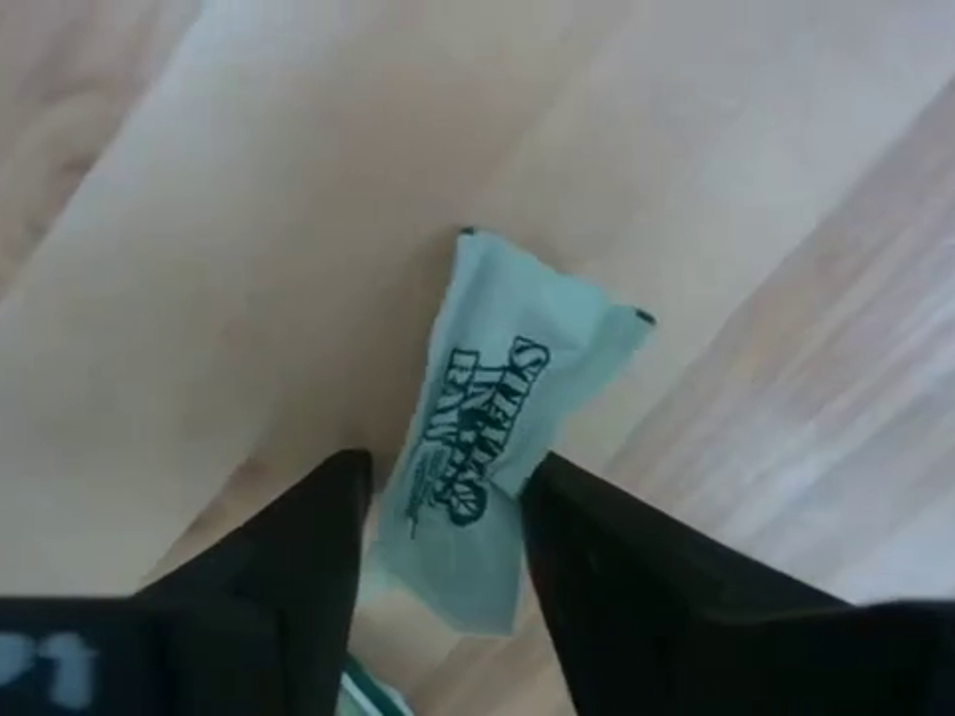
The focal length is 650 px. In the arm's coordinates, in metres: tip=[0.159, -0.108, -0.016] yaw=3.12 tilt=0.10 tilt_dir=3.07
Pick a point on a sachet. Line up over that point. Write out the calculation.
Sachet: at (436, 577)
Spot straight below the gripper: (442, 478)
Error right in the picture ≈ -0.004 m
Error up in the picture ≈ -0.007 m
Picture right, in the arm's axes = (cos(yaw), sin(yaw)) = (cos(3.12), sin(3.12)) = (-1.000, 0.022)
Picture up, in the arm's axes = (-sin(yaw), cos(yaw)) = (-0.022, -1.000)
Move = error right × picture right + error up × picture up = -0.004 × (-1.000, 0.022) + (-0.007) × (-0.022, -1.000) = (0.004, 0.007) m
Goal = tip + move = (0.159, -0.108) + (0.004, 0.007) = (0.163, -0.101) m
Distance to move = √(0.004² + 0.007²) = 0.008 m
Lined up before moving (within 0.02 m)? 0.008 < 0.02, so yes
